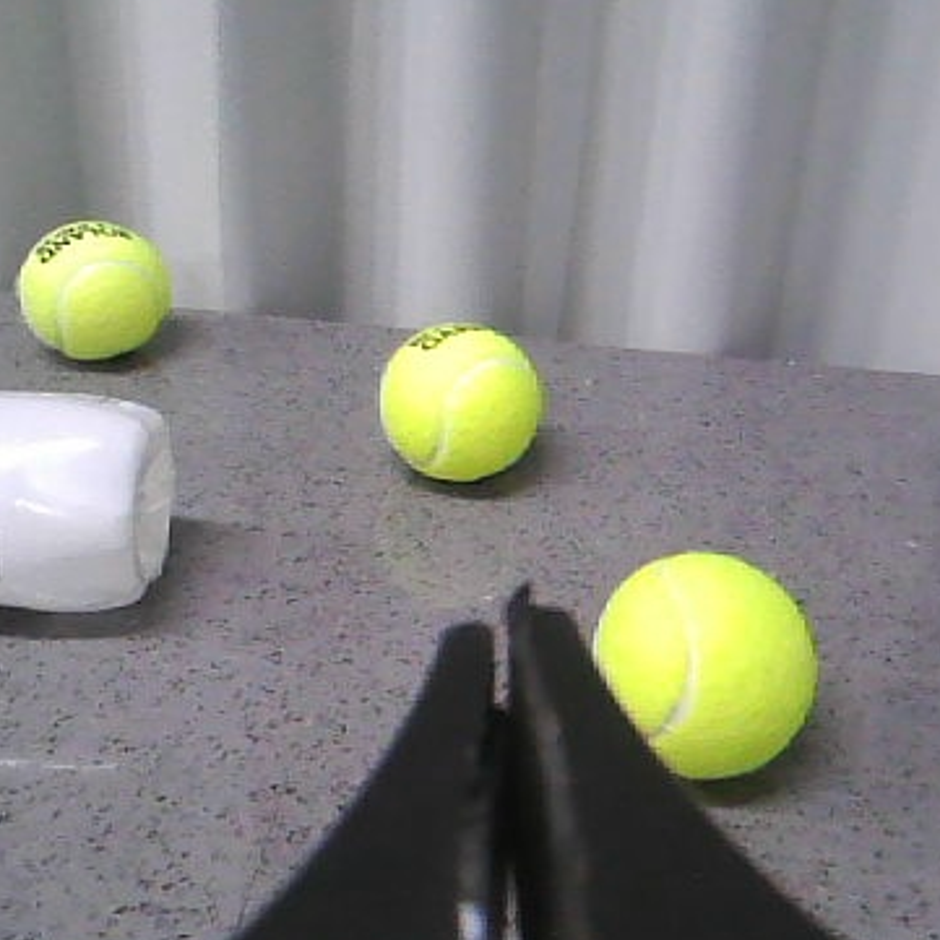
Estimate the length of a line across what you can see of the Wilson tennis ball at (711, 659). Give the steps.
True span ~ 6.5 cm
Edges: (643, 568), (779, 749)
Span in pixels = sqrt((779 - 643)**2 + (749 - 568)**2) = 226 px
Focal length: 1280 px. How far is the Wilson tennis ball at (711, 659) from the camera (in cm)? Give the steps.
Depth = focal length * true span / span in pixels = 1280 * 6.5 / 226 = 36.8 cm
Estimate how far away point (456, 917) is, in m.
0.07
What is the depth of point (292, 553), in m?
0.49
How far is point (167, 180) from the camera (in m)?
0.68
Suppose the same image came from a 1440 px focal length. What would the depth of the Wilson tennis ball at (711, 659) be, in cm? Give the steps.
Depth = focal length * true span / span in pixels = 1440 * 6.5 / 226 = 41.4 cm
